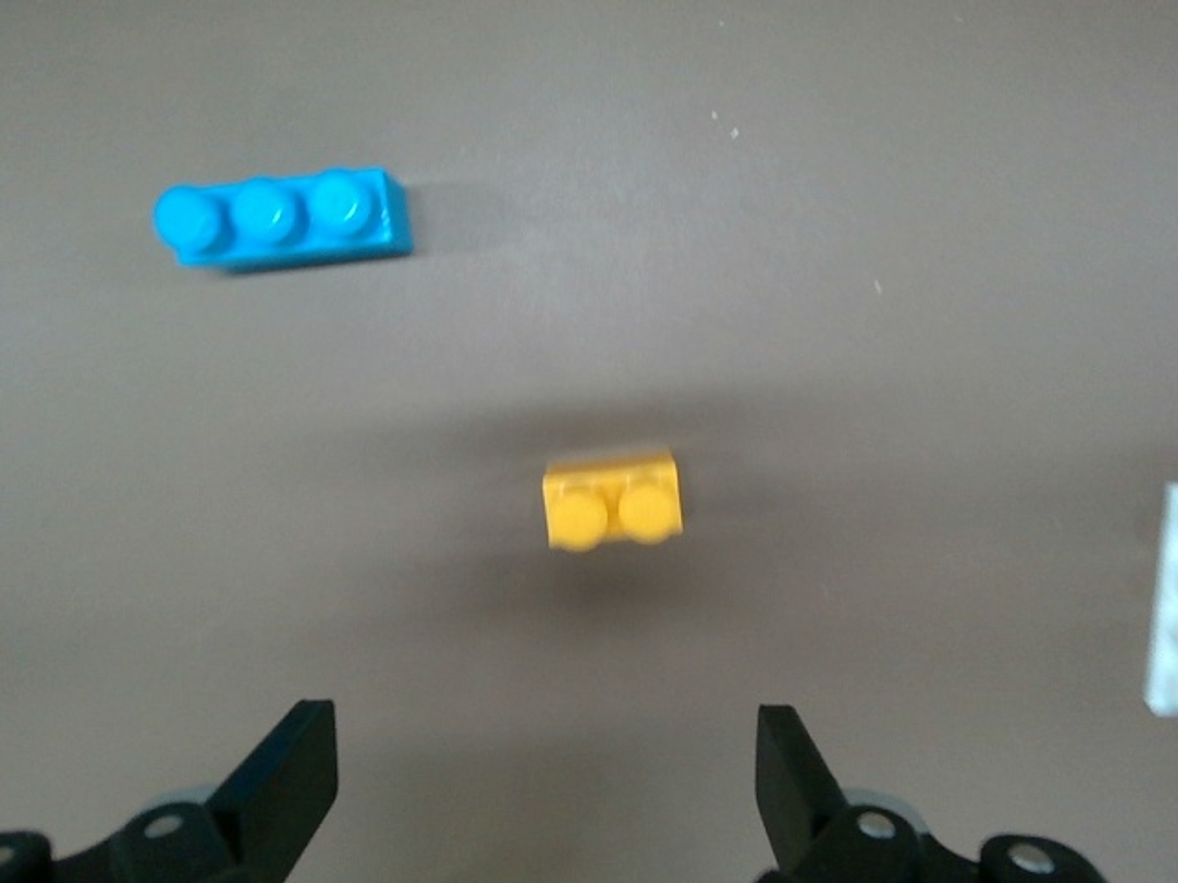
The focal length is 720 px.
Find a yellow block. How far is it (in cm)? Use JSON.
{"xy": [602, 501], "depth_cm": 32.4}
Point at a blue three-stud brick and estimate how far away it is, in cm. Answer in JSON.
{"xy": [334, 216], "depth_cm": 29.3}
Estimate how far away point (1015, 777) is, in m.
0.397
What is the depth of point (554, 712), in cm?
38.8
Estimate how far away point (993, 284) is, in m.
0.349
